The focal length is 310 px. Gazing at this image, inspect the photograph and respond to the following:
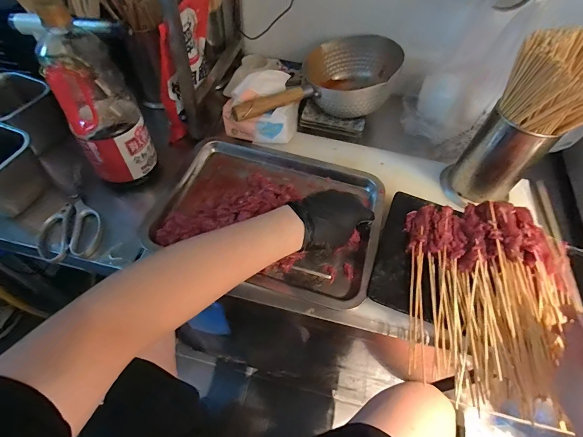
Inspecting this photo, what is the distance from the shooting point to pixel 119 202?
1.711ft

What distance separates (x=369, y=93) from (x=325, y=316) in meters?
0.418

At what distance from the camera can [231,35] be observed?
691 mm

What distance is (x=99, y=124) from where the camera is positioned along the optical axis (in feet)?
1.516

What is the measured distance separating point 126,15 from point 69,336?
531 millimetres

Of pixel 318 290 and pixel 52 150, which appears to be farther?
pixel 52 150

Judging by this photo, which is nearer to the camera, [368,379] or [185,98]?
[185,98]

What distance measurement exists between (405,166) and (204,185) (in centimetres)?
38.9

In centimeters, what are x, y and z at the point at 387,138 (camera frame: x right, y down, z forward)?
(22.3, -18.8, 73.5)

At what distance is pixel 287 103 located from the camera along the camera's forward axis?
1.988 feet

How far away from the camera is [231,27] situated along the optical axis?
0.684 meters

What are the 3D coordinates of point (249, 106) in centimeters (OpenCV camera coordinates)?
(-7.7, -20.5, 57.2)

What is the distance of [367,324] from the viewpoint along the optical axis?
447 mm

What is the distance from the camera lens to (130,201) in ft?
1.709

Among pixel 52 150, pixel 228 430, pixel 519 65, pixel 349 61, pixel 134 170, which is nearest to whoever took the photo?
pixel 519 65

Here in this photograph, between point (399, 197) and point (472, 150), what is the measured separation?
14.3 cm

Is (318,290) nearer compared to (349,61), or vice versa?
(318,290)

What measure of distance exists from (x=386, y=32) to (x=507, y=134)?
1.288 ft

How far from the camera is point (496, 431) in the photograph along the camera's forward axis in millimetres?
862

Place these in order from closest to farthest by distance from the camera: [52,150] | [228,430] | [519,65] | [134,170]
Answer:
1. [519,65]
2. [134,170]
3. [52,150]
4. [228,430]

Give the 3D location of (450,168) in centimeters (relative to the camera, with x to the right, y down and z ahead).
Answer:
(29.4, -9.1, 58.5)

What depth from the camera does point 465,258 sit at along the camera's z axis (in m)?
0.433

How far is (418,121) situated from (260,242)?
48.2cm
